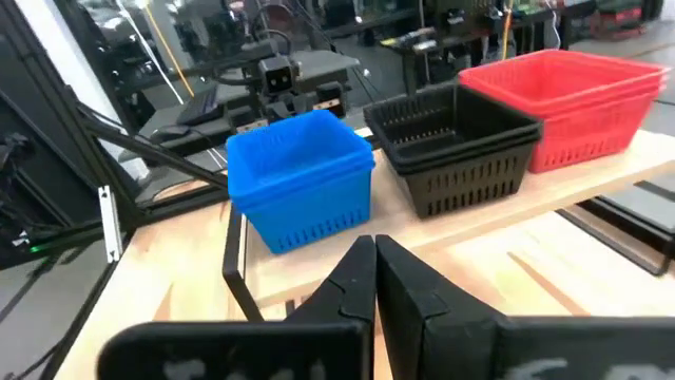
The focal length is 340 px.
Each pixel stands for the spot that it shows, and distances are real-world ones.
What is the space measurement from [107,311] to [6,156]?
0.606m

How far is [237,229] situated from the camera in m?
0.282

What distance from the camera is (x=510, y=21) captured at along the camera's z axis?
8.503 feet

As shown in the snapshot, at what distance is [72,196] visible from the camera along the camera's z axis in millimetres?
2690

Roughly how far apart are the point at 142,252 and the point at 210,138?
22.61 inches

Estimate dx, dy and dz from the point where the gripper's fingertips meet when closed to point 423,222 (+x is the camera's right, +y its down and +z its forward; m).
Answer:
(0.055, 0.007, 0.182)

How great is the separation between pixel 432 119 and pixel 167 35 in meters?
3.629

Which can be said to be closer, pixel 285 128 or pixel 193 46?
pixel 285 128

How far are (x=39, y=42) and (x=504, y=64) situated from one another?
0.765 metres

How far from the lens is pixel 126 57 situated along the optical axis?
326.5cm

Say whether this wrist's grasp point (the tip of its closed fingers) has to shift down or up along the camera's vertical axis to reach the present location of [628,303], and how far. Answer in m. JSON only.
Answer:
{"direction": "down", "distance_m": 0.096}

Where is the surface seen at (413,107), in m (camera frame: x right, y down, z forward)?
(0.076, -0.095, 0.385)

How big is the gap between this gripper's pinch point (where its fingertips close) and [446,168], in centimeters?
16.2

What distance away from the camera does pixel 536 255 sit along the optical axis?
433mm

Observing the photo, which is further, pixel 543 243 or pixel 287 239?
pixel 543 243

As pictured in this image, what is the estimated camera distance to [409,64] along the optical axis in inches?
118.51

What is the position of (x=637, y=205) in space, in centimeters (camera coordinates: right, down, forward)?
(37.9, 1.7, 44.4)

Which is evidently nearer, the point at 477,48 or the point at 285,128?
the point at 285,128

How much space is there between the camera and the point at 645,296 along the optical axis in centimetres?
35.5

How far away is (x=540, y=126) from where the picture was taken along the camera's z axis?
250mm

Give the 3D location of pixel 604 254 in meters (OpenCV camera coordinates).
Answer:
(0.313, 0.076, 0.412)

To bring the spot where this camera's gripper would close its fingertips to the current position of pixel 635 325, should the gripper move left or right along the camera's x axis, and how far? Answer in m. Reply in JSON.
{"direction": "right", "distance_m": 0.020}

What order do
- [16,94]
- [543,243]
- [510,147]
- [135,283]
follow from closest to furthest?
[510,147] < [543,243] < [135,283] < [16,94]

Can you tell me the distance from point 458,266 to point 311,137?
24.9 centimetres

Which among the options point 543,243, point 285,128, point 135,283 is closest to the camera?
point 285,128

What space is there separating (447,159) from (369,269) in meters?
0.188

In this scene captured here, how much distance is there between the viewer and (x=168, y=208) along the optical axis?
0.781m
